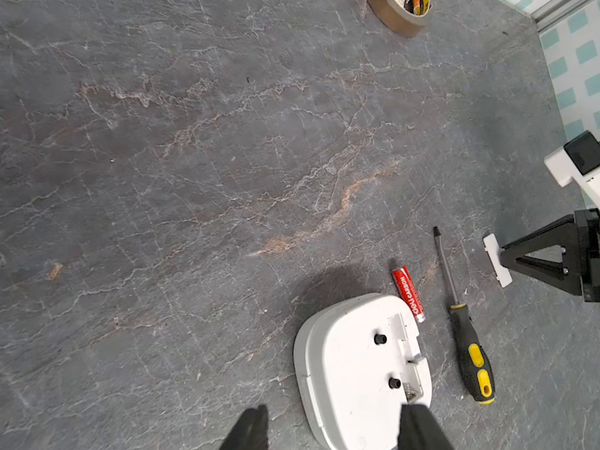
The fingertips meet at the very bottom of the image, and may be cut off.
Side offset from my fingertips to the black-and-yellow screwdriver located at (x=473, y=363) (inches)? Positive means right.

+5.2

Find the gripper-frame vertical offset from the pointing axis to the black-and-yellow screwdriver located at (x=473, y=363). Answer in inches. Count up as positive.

-6.5

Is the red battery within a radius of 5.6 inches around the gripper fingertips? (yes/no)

No

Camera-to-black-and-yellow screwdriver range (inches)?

13.0

